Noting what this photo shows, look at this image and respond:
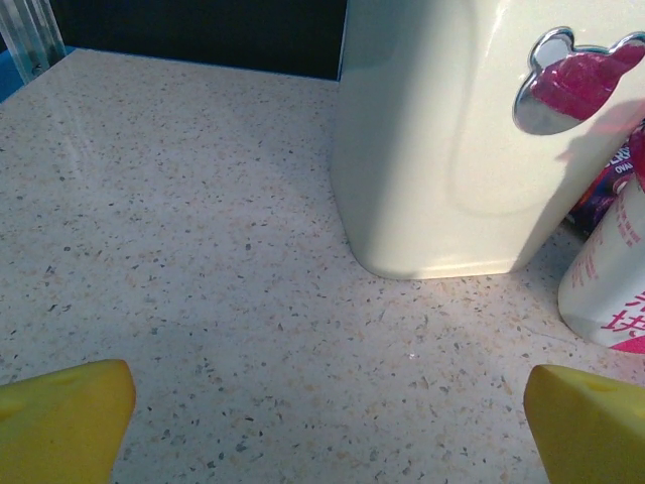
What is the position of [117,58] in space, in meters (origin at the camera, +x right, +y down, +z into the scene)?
(-0.209, -0.186, 0.397)

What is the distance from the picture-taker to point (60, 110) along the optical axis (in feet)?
1.042

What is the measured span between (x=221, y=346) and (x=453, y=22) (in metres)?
0.163

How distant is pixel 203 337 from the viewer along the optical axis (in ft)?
0.619

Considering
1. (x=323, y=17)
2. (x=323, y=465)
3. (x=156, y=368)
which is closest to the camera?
(x=323, y=465)

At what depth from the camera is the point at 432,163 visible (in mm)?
166

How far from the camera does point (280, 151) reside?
1.004ft

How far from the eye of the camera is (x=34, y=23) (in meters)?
0.383

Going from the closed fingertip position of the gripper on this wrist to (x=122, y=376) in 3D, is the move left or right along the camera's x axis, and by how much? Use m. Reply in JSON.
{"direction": "left", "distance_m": 0.048}

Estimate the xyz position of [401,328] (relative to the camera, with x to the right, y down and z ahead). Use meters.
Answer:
(0.041, 0.045, 0.204)

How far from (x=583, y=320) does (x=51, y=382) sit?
0.751ft

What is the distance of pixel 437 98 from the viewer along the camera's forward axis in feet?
0.478

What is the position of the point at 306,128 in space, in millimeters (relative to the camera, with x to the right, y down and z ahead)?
(-13, -96, 334)

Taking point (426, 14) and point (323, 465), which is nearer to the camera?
point (426, 14)

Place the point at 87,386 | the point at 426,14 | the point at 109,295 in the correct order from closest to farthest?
the point at 87,386 < the point at 426,14 < the point at 109,295

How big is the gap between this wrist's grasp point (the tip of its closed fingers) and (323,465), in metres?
0.082

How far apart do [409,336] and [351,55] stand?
14.9 centimetres

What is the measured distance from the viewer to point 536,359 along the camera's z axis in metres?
0.199

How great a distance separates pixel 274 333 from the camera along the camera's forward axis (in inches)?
7.65

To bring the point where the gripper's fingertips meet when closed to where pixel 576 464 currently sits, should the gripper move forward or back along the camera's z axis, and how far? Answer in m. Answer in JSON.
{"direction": "back", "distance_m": 0.018}

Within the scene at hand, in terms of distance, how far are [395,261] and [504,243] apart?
0.192 feet

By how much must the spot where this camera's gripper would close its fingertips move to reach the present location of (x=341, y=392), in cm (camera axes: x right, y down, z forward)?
(0.7, 3.4, 8.3)

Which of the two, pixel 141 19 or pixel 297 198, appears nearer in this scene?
pixel 297 198

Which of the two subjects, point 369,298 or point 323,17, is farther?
point 323,17

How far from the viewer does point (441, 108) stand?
14.8 cm

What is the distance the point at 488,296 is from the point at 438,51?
0.471 ft
